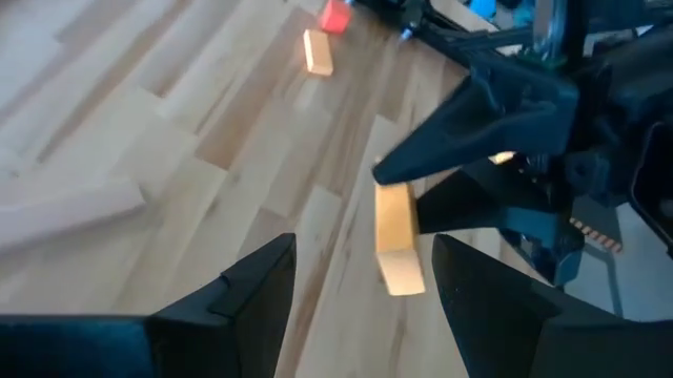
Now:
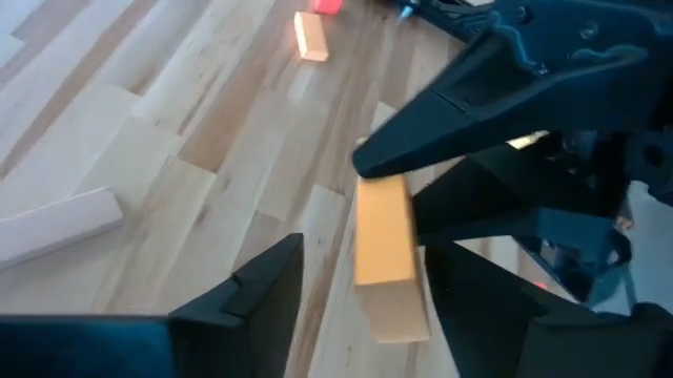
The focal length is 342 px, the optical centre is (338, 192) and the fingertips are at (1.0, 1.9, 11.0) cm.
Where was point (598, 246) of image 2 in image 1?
[553, 235]
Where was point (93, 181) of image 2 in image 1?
[119, 170]
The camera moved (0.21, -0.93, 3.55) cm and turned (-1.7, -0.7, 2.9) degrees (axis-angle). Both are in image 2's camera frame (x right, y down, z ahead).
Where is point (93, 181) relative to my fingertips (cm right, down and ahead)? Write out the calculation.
Match in image 1: (119, 170)
Lens distortion: small
Without the rotation = (119, 170) rotated by (1.7, 0.7, -2.9) degrees = (123, 171)
Disparity in x = 123 - 93 = 30 px
Pixels from centre = 123 - 338 = -215 px
Depth = (focal length * move right - pixels from centre * move ahead) / disparity = (342 * 0.21 - (-215) * 3.55) / 30 = (71.82 - (-763.25)) / 30 = 835.07 / 30 = 27.8 cm
Right of the camera: about -20.3 cm
Down from the camera: about -0.9 cm
From the fingertips = (right, down, depth) - fingertips = (-20.3, -0.9, 27.8) - (1.0, 1.9, 11.0) = (-21.3, -2.8, 16.8) cm
Between the fingers? no
